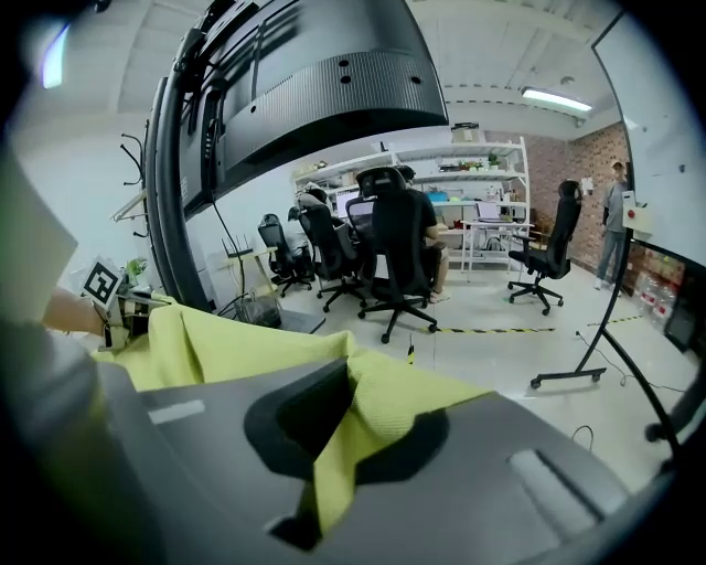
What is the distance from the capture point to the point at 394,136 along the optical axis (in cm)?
245.8

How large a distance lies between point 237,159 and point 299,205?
1298 mm

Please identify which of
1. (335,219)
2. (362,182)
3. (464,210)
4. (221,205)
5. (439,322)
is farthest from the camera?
(464,210)

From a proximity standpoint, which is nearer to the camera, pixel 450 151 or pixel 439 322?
pixel 439 322

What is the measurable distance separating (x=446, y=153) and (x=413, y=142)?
664 mm

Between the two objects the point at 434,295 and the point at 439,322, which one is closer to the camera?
the point at 439,322

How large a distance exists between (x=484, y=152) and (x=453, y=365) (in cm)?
289.9

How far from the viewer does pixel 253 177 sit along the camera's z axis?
273mm

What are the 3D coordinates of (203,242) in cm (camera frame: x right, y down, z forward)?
(-167.1, -39.2, 148.6)

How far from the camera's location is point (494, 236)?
2.450 metres

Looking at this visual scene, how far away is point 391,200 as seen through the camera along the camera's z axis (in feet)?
2.826

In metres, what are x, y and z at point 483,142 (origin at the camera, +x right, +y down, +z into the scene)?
(1.794, -1.843, 1.558)

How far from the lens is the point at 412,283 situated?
100.1cm

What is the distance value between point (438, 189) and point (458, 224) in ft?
2.467

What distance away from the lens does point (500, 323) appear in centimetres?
105.9

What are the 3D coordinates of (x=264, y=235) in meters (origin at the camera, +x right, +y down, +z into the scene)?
(-1.172, -0.551, 2.029)

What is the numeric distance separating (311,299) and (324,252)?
735mm

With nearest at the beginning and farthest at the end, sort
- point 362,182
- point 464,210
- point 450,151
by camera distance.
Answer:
point 362,182 < point 450,151 < point 464,210

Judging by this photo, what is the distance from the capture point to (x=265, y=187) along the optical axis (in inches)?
92.67

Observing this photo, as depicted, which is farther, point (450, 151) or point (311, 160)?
point (311, 160)

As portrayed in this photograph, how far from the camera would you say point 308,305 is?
1.902 meters

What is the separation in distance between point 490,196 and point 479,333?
2037 mm

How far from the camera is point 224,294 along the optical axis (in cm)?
172.9
